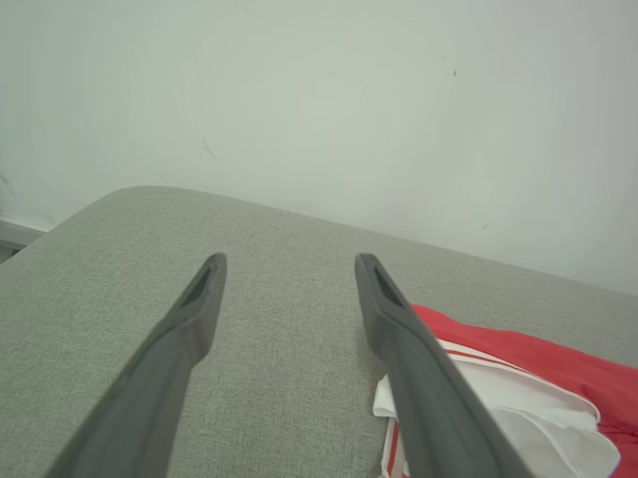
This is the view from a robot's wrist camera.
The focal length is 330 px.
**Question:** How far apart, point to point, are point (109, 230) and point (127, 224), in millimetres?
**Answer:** 20 mm.

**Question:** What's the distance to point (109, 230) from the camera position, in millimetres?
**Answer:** 336 mm.

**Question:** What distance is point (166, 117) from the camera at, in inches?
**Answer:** 22.0 in.

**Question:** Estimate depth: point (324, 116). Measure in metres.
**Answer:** 0.561 m.

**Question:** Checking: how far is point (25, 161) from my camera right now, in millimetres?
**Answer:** 597 mm.

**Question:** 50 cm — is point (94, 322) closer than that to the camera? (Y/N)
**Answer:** Y.

